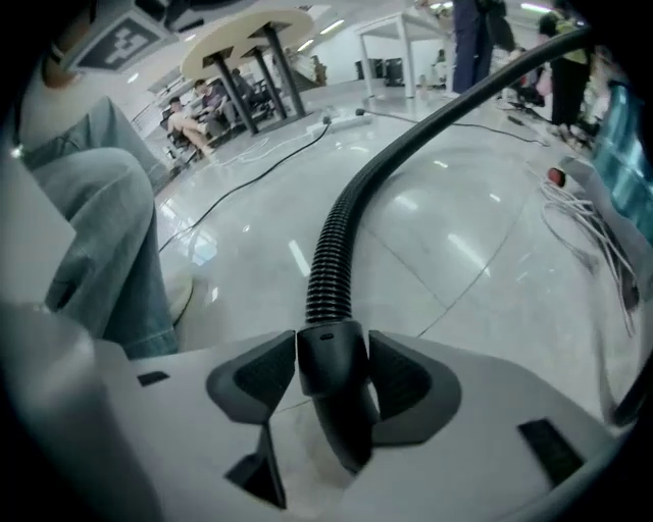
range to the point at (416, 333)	125 mm
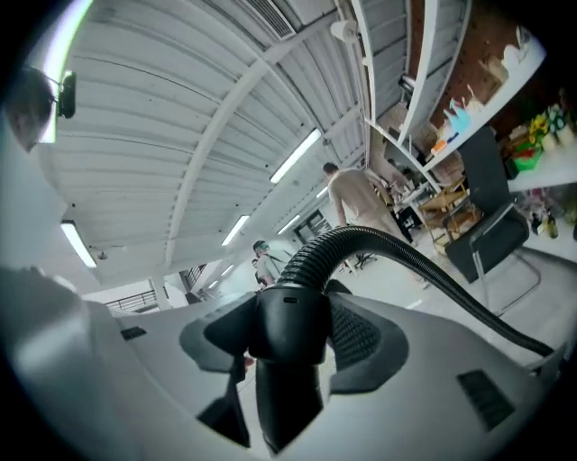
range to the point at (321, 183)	4780 mm
